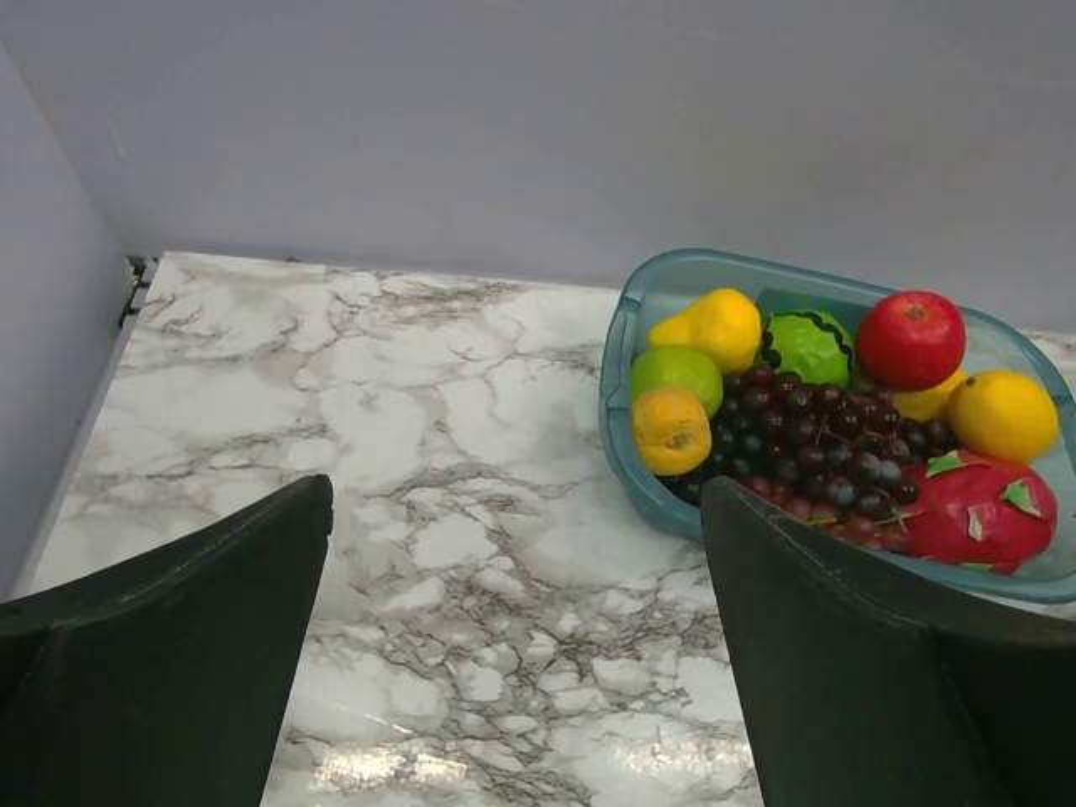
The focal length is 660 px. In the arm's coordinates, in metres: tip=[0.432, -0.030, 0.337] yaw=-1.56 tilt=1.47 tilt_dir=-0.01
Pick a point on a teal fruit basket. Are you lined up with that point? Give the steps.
Teal fruit basket: pixel (669, 281)
Where the gripper would land if it went straight down: (459, 724)
Error right in the image ≈ 0.148 m
Error up in the image ≈ 0.324 m
Image right, in the arm's axes = (cos(yaw), sin(yaw)) = (cos(-1.56), sin(-1.56)) = (0.011, -1.000)
Image up, in the arm's axes = (-sin(yaw), cos(yaw)) = (1.000, 0.011)
Move = error right * image right + error up * image up = 0.148 * (0.011, -1.000) + 0.324 * (1.000, 0.011) = (0.326, -0.144) m
Goal = tip + move = (0.432, -0.030) + (0.326, -0.144) = (0.758, -0.174) m
Length of the move = sqrt(0.326^2 + (-0.144)^2) = 0.356 m
Lined up (within 0.02 m)? 0.356 >= 0.02, so no
